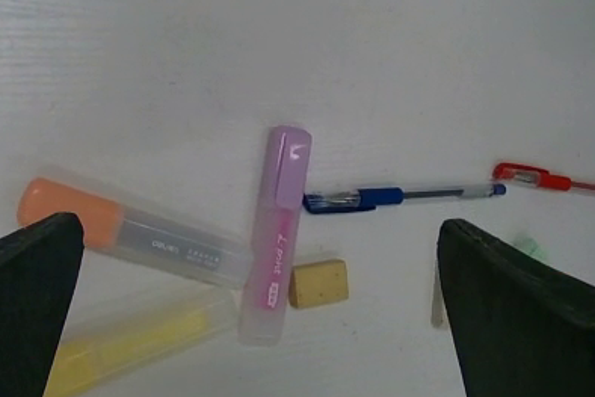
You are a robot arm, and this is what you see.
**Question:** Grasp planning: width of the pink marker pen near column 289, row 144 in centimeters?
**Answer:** 2.3 cm

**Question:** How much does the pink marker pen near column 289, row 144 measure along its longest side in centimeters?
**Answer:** 11.9 cm

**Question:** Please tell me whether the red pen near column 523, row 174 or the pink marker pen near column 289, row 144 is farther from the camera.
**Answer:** the red pen

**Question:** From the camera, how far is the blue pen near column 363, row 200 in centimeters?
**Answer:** 34.2 cm

